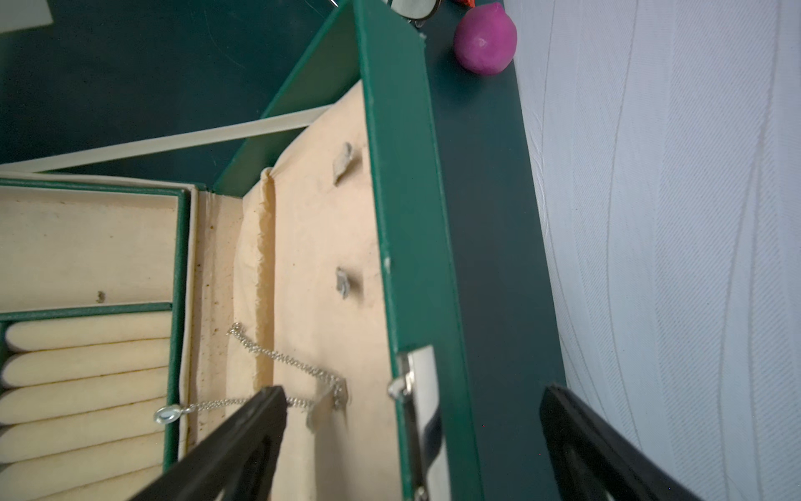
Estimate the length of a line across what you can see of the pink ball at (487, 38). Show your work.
True span ≈ 8.0 cm
Edges: (454, 38), (516, 38)
Span in the image = 516 - 454 = 62 px
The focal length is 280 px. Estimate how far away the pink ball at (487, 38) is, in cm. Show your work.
Depth = focal length * true span / span in the image = 280 * 8.0 / 62 = 36.1 cm
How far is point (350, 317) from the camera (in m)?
0.107
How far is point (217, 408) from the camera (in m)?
0.170
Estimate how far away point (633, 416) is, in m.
0.326
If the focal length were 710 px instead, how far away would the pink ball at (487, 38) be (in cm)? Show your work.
Depth = focal length * true span / span in the image = 710 * 8.0 / 62 = 91.6 cm
